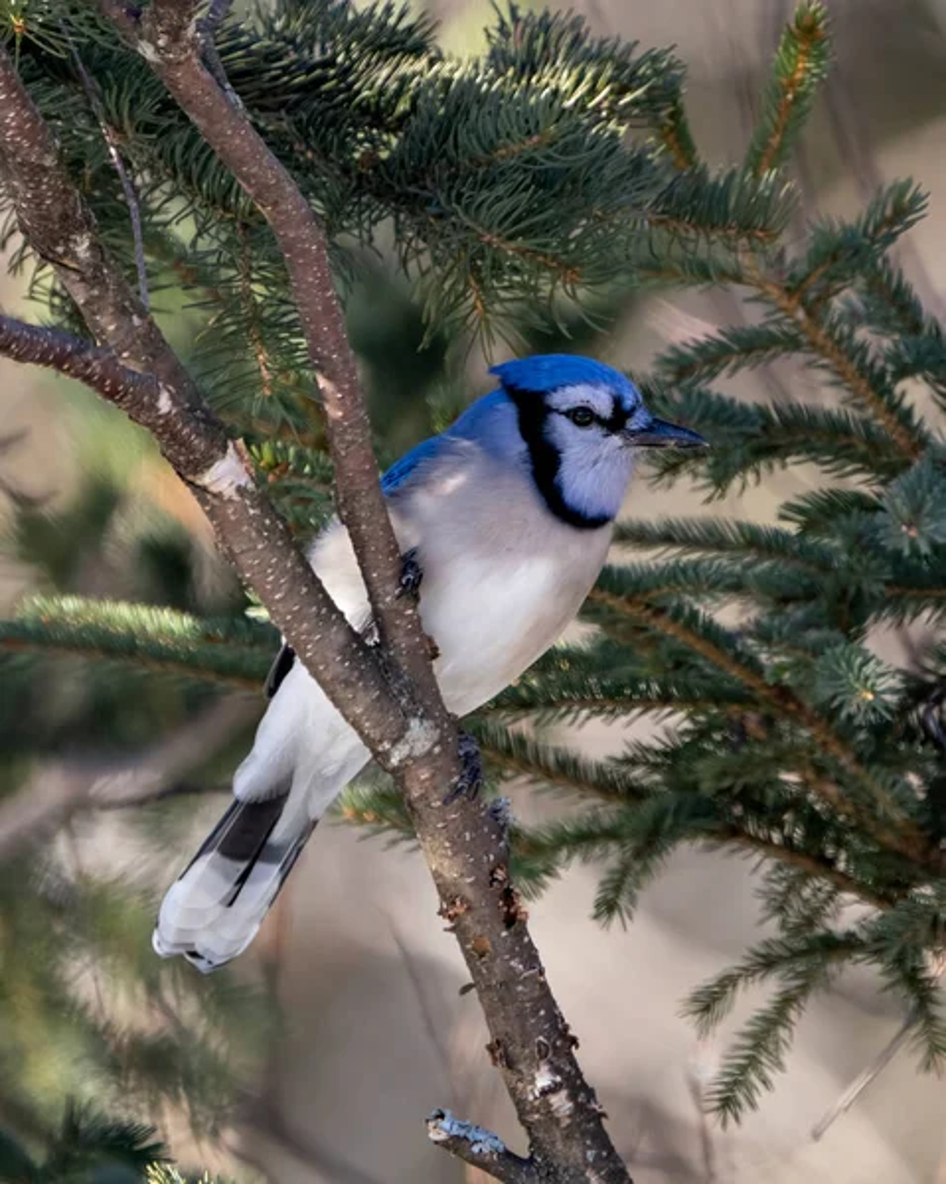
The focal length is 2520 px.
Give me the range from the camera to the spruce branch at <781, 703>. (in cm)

That's 78.2 cm.

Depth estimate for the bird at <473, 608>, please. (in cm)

Maybe 84.6 cm.

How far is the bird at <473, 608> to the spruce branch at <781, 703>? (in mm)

About 118 mm, straight-line.

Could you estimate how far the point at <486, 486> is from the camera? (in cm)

86.5 cm.

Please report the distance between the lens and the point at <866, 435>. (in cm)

85.4 cm.

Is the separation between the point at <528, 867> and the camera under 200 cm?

Yes.

